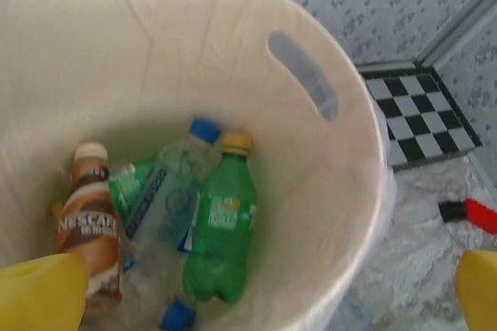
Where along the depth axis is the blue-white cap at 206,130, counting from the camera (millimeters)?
399 mm
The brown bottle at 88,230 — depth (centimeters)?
32.5 cm
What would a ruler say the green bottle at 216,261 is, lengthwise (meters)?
0.167 m
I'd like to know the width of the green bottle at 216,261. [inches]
2.2 in
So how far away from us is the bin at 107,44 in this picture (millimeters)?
310 mm
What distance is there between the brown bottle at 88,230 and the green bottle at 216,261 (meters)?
0.121 m
